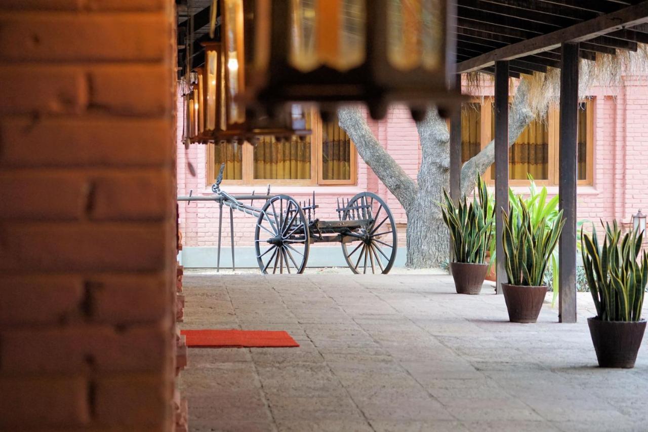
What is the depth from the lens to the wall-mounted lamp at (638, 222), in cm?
2464.1
